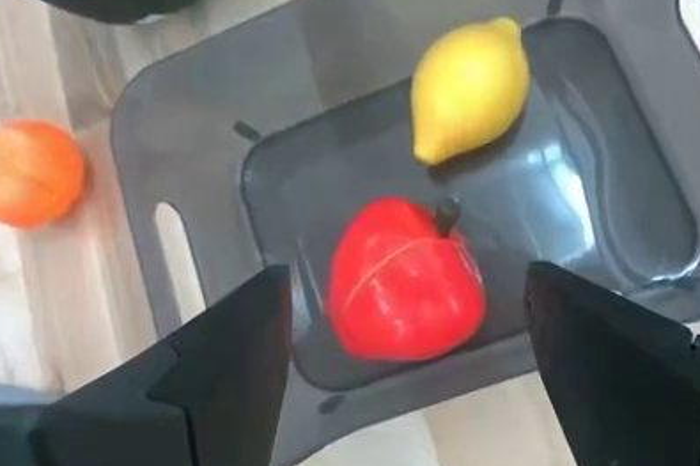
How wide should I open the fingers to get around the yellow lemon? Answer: Roughly 4.7 centimetres.
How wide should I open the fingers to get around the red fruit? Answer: Roughly 5.4 centimetres.
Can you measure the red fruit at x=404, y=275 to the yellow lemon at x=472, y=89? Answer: Roughly 7.3 centimetres.
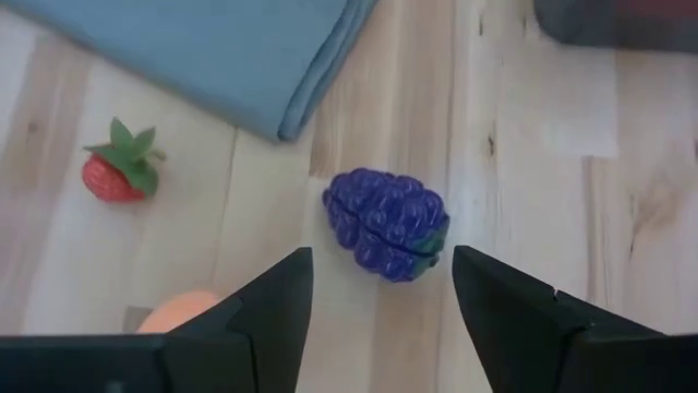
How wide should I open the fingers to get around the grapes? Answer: Roughly 6.3 centimetres.
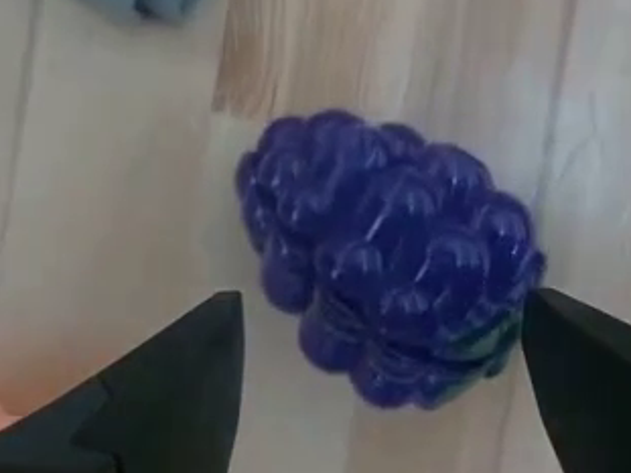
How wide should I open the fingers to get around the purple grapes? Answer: Roughly 4.3 centimetres.
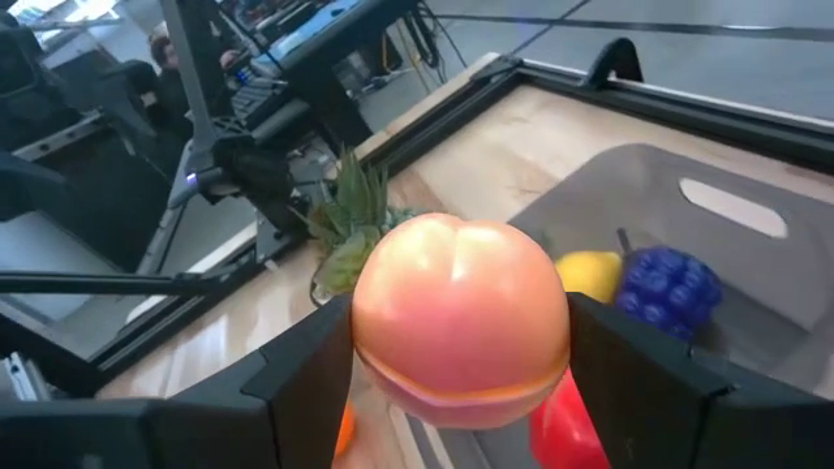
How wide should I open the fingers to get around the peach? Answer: Roughly 4.8 centimetres.
